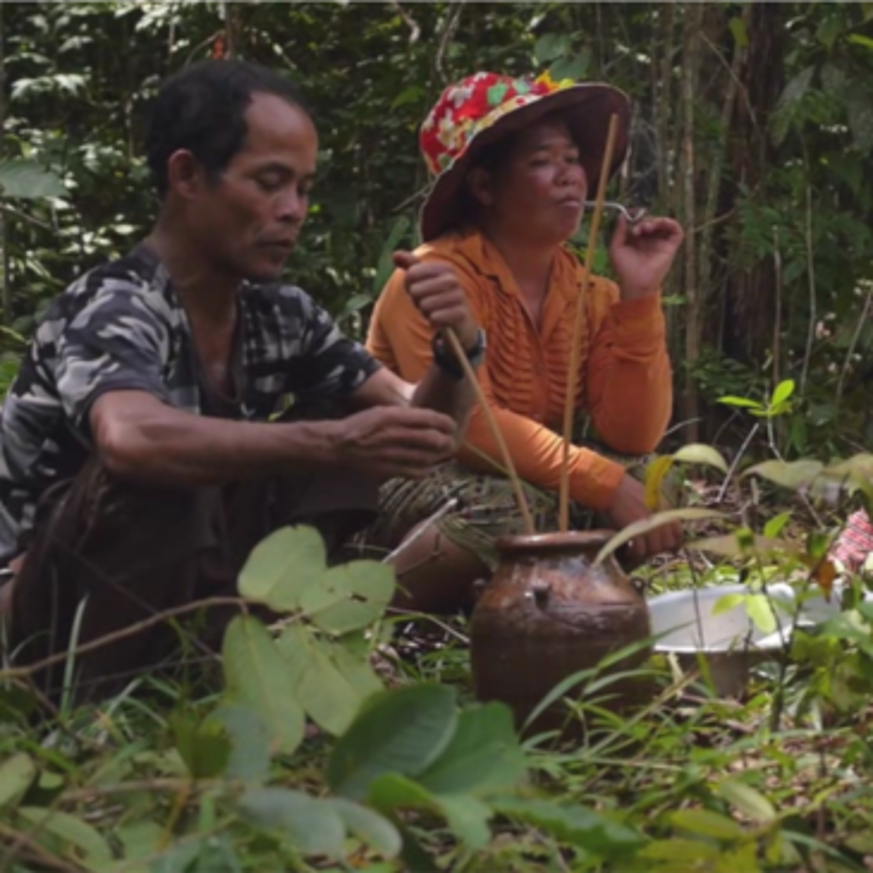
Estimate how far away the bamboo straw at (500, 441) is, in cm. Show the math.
Edge pixels: (445, 328), (535, 533)
True span ≈ 34.6 cm
Span in pixels = √((535 − 445)² + (533 − 328)²) = 224 px
Focal length ≈ 2220 px
Distance from the camera = focal length × true span / span in pixels = 2220 × 34.6 / 224 = 342.9 cm
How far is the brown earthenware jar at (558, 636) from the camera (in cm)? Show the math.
Edge pixels: (521, 534), (521, 727)
True span ≈ 27.3 cm
Span in pixels = 727 − 534 = 193 px
Distance from the camera = focal length × true span / span in pixels = 2220 × 27.3 / 193 = 314.0 cm
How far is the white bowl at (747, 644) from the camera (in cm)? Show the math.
Edge pixels: (650, 627), (839, 610)
True span ≈ 30.1 cm
Span in pixels = √((839 − 650)² + (627 − 610)²) = 190 px
Distance from the camera = focal length × true span / span in pixels = 2220 × 30.1 / 190 = 351.7 cm
